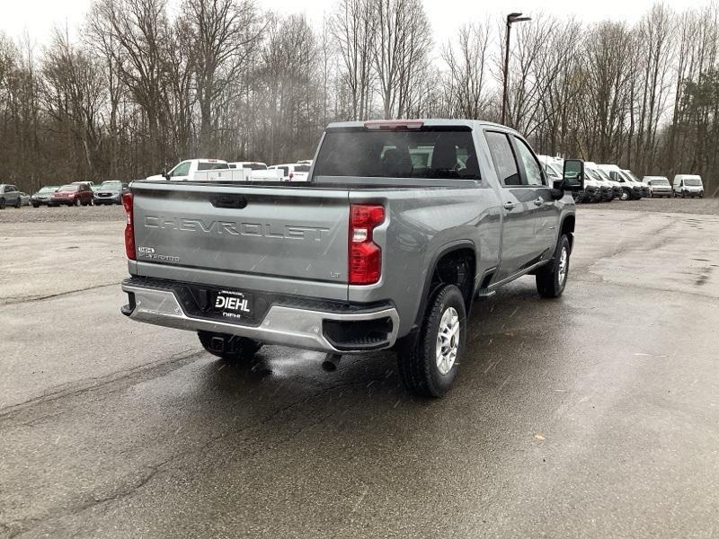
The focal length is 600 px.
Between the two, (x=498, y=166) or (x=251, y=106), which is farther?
(x=251, y=106)

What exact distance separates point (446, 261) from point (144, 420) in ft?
7.40

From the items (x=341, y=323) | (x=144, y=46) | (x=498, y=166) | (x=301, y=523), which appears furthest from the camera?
(x=144, y=46)

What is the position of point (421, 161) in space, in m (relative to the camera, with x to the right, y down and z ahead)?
(0.54, -0.93, 5.14)

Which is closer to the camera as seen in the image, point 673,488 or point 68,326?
point 673,488

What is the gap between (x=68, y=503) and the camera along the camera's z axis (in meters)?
2.81

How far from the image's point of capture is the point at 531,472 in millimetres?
3162

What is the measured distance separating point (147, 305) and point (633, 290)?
22.6 ft

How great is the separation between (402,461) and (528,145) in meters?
4.39

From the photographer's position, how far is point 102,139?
163 feet

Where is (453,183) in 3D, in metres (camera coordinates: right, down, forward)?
(0.78, -0.71, 4.96)

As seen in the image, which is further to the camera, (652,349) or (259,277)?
(652,349)

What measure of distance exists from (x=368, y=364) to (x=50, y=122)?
51.0 metres

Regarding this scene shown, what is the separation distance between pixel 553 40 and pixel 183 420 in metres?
47.5

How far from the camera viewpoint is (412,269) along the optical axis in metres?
3.58

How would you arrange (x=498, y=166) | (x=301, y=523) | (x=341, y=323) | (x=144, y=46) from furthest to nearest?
(x=144, y=46) > (x=498, y=166) > (x=341, y=323) > (x=301, y=523)

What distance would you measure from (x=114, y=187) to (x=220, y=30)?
519 inches

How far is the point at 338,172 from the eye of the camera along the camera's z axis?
5.46 m

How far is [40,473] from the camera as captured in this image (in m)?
3.09

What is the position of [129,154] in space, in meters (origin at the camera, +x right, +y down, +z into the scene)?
(-18.98, -9.47, 49.47)

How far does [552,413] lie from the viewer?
156 inches

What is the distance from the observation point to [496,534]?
103 inches

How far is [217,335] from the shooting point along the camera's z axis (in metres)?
4.08
